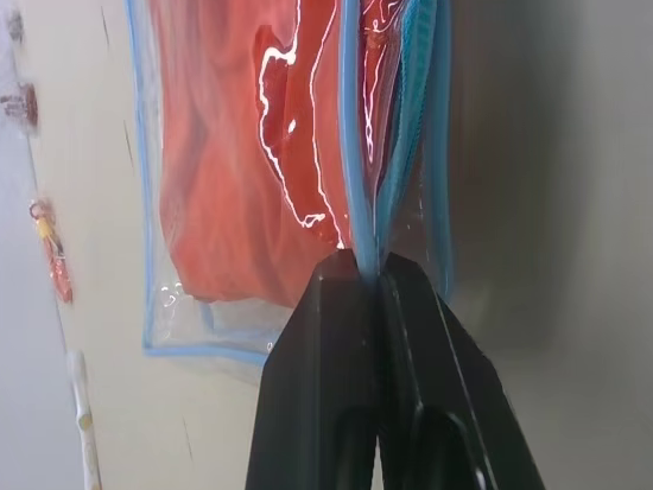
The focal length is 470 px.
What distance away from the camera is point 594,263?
9.4 centimetres

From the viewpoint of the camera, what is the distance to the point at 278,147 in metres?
0.112

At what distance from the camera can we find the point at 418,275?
7.6 centimetres

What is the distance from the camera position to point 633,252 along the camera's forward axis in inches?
3.46

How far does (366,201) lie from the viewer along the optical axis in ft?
0.265

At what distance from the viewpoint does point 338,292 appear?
0.235 feet

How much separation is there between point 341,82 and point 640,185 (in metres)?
0.059

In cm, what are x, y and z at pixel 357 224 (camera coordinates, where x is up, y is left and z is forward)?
(0.3, -0.5, 8.1)

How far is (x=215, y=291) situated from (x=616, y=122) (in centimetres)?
12.6

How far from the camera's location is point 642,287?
8.7 centimetres

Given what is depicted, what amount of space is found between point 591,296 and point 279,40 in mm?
91

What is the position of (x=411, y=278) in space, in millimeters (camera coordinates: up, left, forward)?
(-5, -13, 75)

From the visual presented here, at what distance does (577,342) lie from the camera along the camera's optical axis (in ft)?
0.321

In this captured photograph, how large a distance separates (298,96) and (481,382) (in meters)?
0.072

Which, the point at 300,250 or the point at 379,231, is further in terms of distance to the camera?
the point at 300,250

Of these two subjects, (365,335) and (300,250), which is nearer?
(365,335)

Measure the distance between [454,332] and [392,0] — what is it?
5.9cm

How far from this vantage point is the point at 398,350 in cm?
6.7

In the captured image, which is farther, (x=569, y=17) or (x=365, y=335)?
(x=569, y=17)

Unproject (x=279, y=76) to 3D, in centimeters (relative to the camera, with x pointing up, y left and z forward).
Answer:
(4.1, 1.1, 11.2)

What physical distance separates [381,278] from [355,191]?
1.6 centimetres
